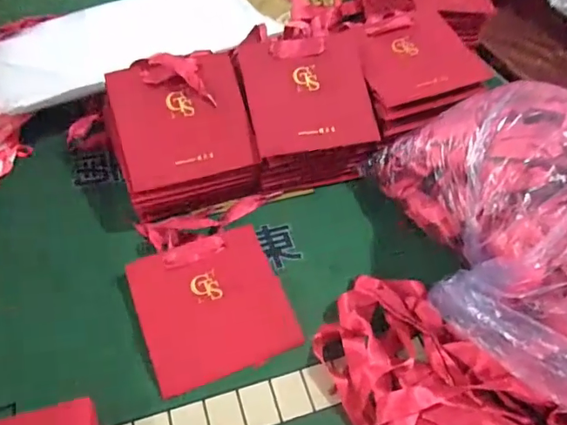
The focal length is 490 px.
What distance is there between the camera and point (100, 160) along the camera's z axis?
1.990 ft

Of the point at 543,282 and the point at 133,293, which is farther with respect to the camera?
the point at 133,293

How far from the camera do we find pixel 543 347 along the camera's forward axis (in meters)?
0.366

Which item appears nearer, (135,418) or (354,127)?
(135,418)

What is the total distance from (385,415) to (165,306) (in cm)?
22.5

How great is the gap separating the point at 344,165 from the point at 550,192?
24.6 centimetres

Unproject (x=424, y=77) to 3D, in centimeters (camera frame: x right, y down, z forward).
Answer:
(16.8, -16.1, 57.9)

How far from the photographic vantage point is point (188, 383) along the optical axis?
44.4cm

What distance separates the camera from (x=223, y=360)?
46.0 centimetres

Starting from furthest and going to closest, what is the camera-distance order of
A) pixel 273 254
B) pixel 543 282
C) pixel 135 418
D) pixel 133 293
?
pixel 273 254
pixel 133 293
pixel 135 418
pixel 543 282

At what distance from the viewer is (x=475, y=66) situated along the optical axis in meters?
0.585

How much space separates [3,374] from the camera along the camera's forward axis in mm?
450

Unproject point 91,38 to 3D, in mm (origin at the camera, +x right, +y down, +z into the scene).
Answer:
(-274, -247, 692)

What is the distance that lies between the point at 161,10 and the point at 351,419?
0.664 meters

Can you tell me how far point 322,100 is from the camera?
557 mm

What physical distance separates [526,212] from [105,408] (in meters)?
0.402

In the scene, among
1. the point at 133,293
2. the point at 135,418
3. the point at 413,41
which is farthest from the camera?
the point at 413,41

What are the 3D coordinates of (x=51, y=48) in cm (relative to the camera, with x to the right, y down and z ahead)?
(-31.6, -22.4, 66.3)

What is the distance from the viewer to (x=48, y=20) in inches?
29.49

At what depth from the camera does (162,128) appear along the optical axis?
524 millimetres

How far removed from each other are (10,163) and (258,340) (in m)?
0.371

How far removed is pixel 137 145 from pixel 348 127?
0.231 m

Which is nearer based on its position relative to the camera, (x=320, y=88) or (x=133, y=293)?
(x=133, y=293)
